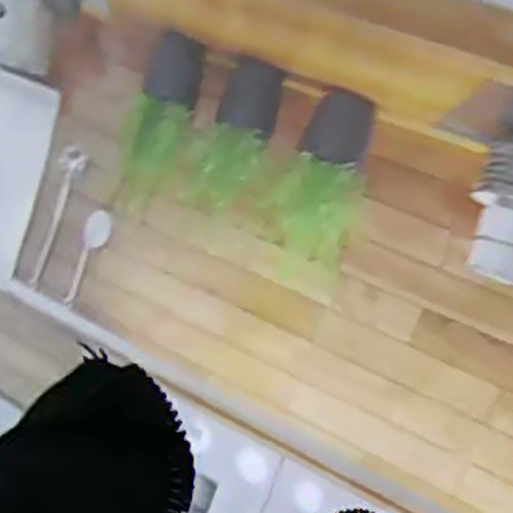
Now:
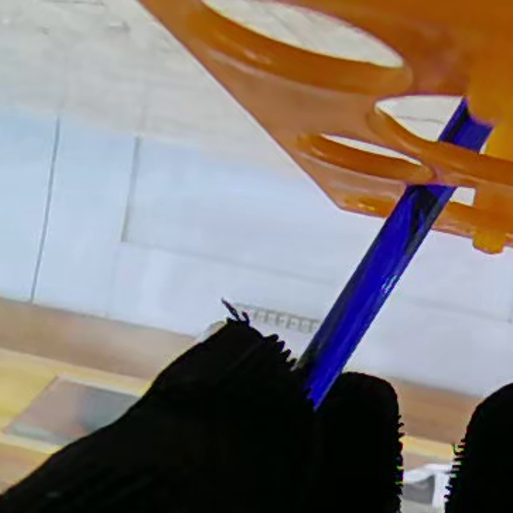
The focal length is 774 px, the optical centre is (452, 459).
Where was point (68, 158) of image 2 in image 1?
out of view
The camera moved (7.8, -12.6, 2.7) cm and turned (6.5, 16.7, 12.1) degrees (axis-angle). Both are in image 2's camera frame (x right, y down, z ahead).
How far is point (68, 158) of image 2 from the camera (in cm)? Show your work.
In image 1: out of view, so can't triangulate
Depth by eye ≈ 47.6 cm
